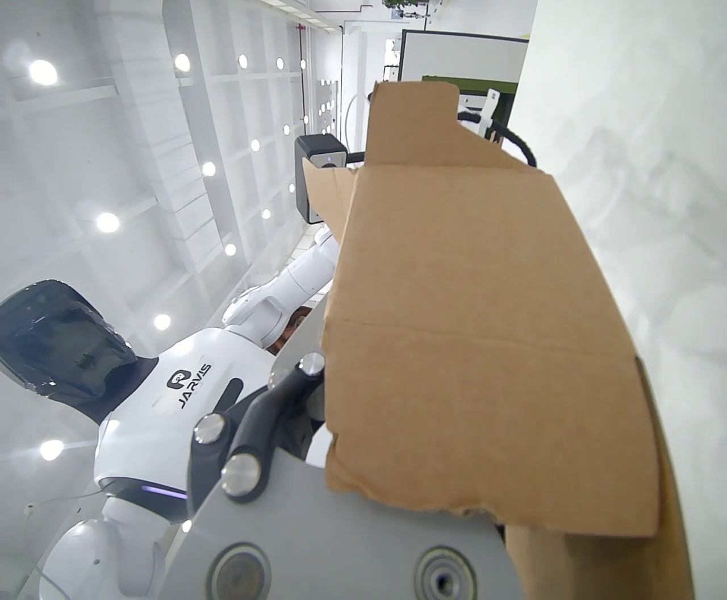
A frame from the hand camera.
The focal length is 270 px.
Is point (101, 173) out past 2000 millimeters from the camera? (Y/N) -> Y
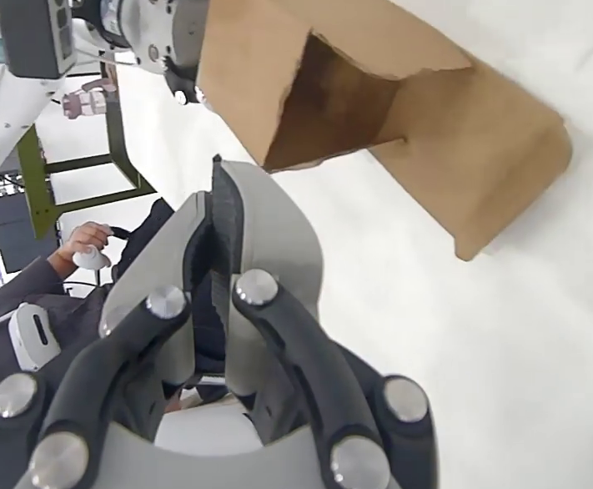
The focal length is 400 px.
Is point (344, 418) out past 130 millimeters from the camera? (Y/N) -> N
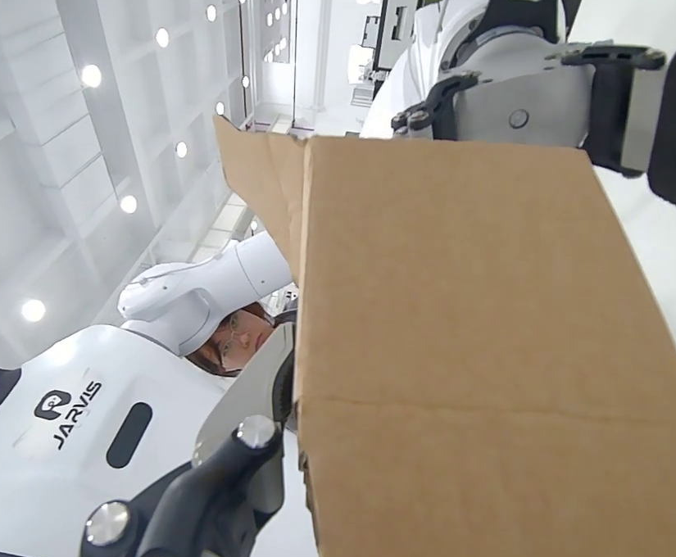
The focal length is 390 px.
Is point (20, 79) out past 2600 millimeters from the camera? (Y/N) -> Y
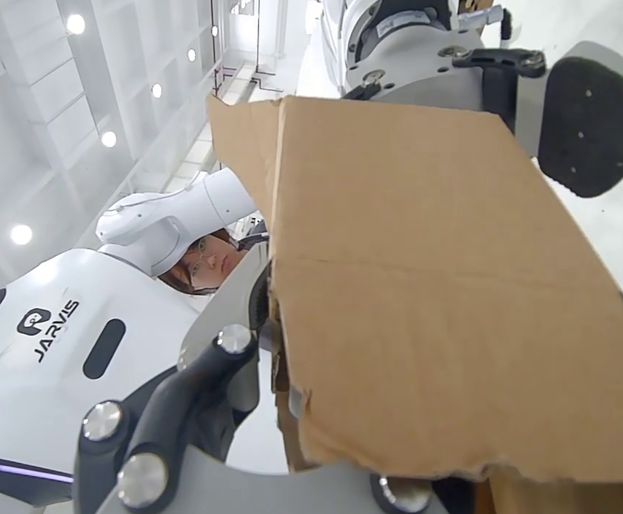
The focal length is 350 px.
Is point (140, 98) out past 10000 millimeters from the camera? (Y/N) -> N
